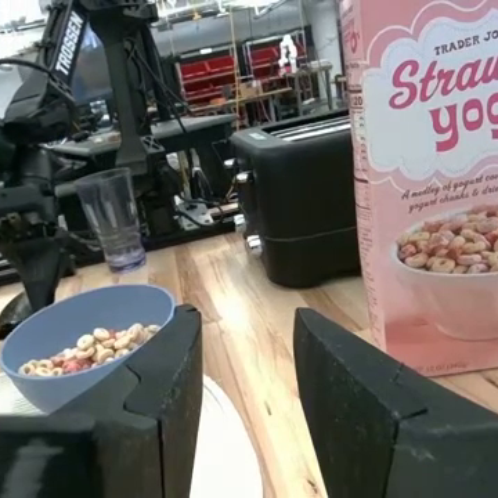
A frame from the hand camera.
Question: With 11 centimetres more along my pointing direction, would I still be short of the bowl at x=482, y=306?
Answer: Yes.

Question: Measure the gap from the fingertips to the pink cereal box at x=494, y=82. (Unit: centimetres)
Answer: About 23.6 centimetres straight-line.

Question: From the jaws, how far left or right is the bowl at x=482, y=306 (centimetres)?
Answer: It's 17.4 centimetres right.

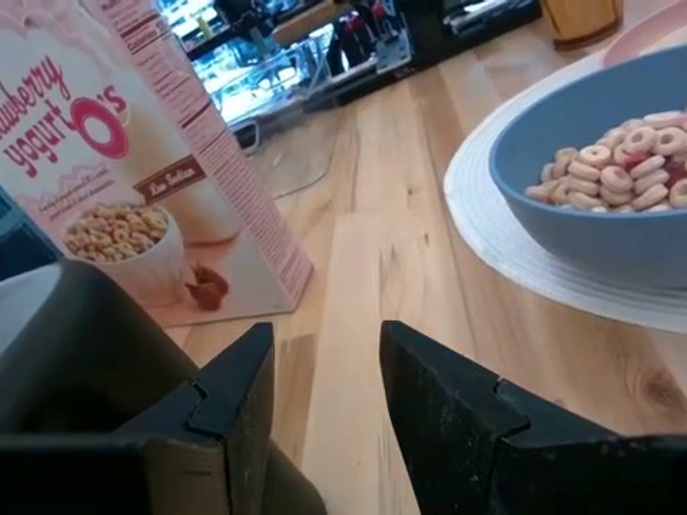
Question: With 13 centimetres more along my pointing direction, would I still be short of the bowl at x=669, y=248?
Answer: No.

Question: Measure the gap from the fingertips to the pink cereal box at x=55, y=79. (Unit: centimetres)
Answer: About 27.6 centimetres straight-line.

Question: From the jaws, how far left or right is the bowl at x=669, y=248 (centimetres)?
Answer: It's 14.6 centimetres right.

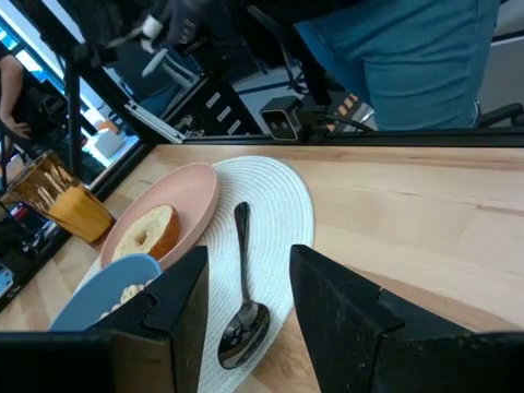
Question: With 44 centimetres more along my pointing direction, would I still be short of the bowl at x=137, y=269?
Answer: No.

Question: From the jaws, how far left or right is the bowl at x=137, y=269 (centimetres)?
Answer: It's 8.5 centimetres left.

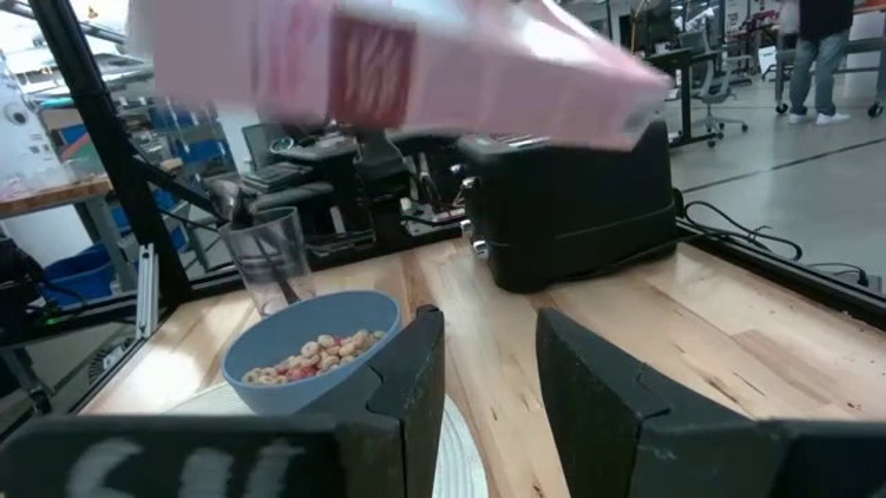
Question: With 18 centimetres more along my pointing direction, would I still be short of the bowl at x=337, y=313?
Answer: Yes.

Question: From the jaws, how far left or right is the bowl (centimetres)?
Answer: It's 12.3 centimetres left.

